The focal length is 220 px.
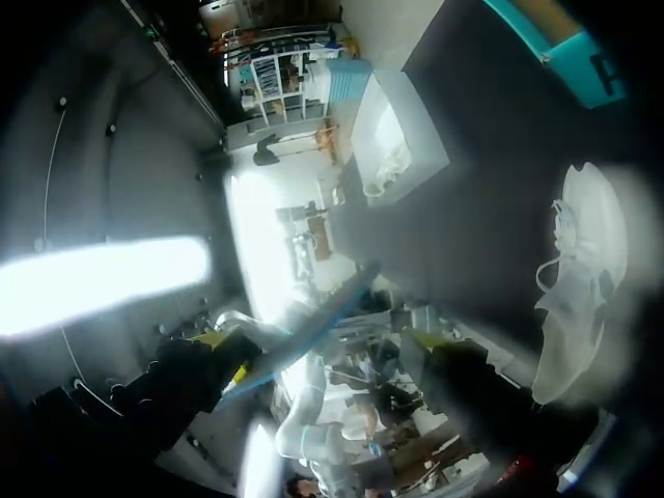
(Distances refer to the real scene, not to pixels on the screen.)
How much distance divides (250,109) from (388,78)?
531.6cm

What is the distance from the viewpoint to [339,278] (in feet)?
14.595

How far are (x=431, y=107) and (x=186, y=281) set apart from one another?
394.3cm

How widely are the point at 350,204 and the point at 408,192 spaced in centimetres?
87.4

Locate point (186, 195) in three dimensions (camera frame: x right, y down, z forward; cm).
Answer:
(-263.6, -107.1, 347.0)

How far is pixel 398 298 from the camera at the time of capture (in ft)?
7.627

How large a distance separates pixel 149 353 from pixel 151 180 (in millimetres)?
2521

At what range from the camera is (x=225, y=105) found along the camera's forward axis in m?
4.001

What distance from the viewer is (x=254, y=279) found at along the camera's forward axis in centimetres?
449.5

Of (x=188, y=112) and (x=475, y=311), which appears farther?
(x=188, y=112)

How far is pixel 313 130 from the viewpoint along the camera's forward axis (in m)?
4.553

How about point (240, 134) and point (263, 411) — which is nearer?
point (263, 411)

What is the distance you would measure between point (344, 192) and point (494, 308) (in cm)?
135.9

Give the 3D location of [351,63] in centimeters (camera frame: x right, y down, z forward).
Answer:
(29.8, -213.6, 179.2)

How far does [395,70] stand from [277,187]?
4462 mm

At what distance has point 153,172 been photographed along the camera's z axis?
8.002 ft

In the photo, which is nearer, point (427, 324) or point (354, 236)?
point (354, 236)

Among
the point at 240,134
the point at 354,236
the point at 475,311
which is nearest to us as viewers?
the point at 475,311

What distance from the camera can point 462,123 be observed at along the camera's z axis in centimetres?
31.4

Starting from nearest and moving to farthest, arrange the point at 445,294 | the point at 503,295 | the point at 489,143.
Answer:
the point at 489,143, the point at 503,295, the point at 445,294

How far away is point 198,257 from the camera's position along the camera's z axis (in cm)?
361.9

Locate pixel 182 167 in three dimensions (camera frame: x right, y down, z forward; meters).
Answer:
(-2.674, -1.579, 3.248)

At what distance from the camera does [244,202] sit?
14.984ft
